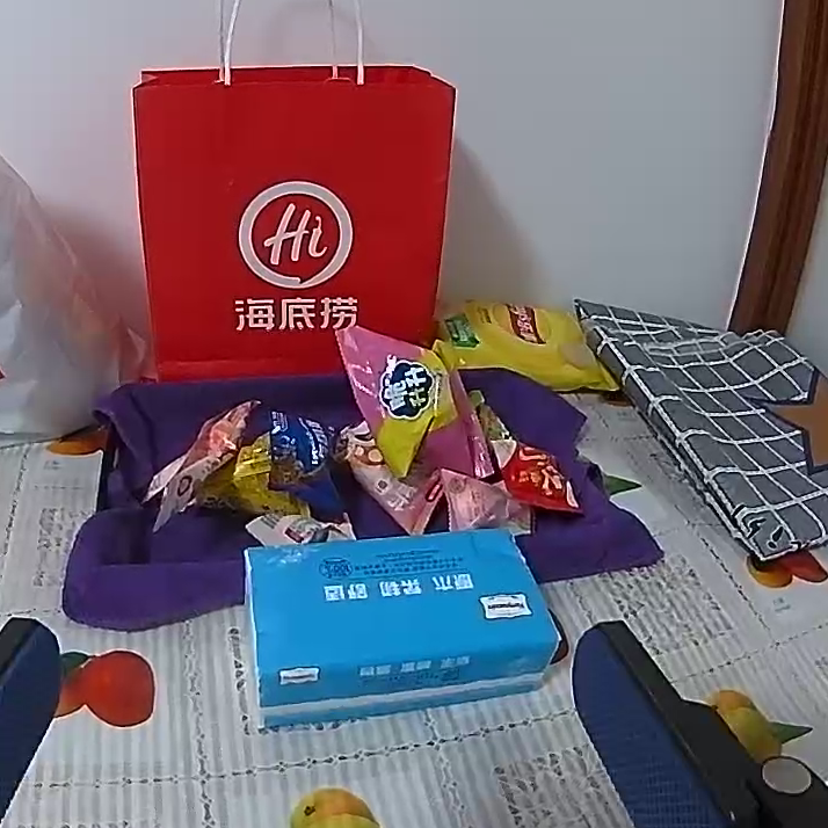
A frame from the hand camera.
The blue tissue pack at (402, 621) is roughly 93 millimetres across.
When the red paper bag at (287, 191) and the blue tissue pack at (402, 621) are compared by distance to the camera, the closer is the blue tissue pack.
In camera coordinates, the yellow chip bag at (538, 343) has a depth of 638 millimetres.
